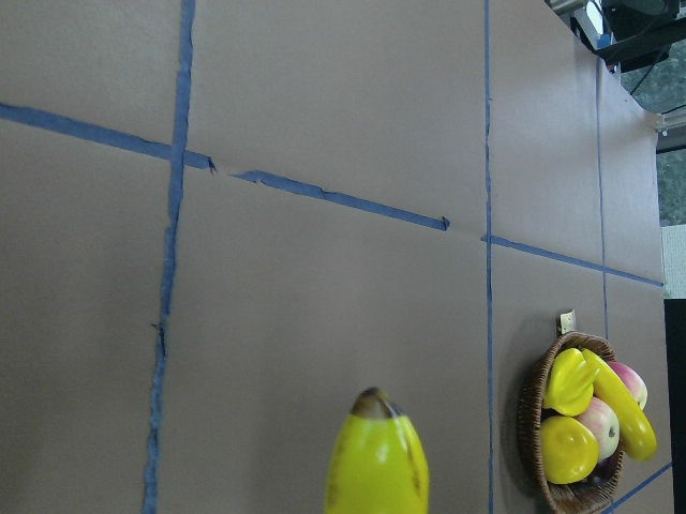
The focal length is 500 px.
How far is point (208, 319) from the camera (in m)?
0.328
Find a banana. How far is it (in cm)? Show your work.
Pixel: (377, 470)
Edges: (333, 450), (422, 450)
Span in the image = 422 - 333 = 89 px
Actual span: about 2.9 cm
Depth = focal length * actual span / span in the image = 500 * 2.9 / 89 = 16.3 cm
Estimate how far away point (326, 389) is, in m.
0.397
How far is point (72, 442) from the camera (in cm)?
26.5
